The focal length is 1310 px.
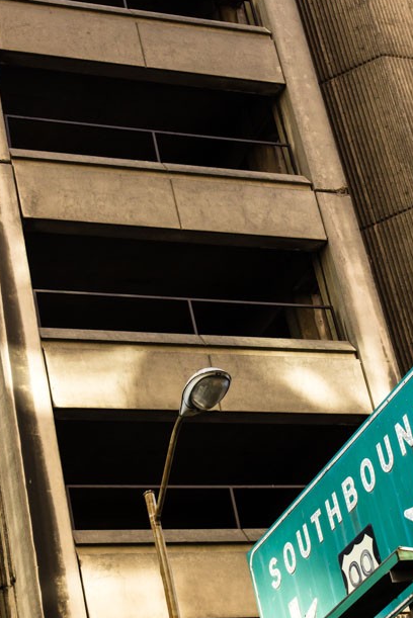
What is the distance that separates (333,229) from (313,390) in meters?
3.40

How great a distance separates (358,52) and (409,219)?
4.06 meters

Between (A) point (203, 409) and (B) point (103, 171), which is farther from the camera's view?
(B) point (103, 171)

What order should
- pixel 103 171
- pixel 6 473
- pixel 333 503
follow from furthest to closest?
pixel 103 171 > pixel 6 473 > pixel 333 503

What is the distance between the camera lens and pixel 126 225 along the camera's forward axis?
22.0 meters

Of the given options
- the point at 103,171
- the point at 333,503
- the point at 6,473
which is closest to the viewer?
the point at 333,503

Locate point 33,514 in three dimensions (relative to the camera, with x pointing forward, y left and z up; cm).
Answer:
(1808, 240, -286)

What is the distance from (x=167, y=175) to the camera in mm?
22822

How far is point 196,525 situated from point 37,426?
8.30 m

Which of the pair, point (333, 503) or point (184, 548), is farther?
point (184, 548)

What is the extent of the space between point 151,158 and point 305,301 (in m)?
5.73

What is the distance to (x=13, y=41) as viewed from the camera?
2339 cm

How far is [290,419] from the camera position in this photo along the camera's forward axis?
832 inches

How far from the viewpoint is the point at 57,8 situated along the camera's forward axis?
958 inches

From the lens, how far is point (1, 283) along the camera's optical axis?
2004 cm

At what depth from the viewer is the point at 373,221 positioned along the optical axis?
24267 millimetres

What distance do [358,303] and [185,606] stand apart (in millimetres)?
6559

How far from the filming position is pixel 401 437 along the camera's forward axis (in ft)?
36.7

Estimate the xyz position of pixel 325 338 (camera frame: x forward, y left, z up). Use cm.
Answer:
(2301, -209, -52)

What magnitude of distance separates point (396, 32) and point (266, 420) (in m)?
9.06

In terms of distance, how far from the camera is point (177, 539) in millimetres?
18923

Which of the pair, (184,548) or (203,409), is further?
(184,548)

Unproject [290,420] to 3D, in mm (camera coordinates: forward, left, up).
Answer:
(21168, -1356, -1806)
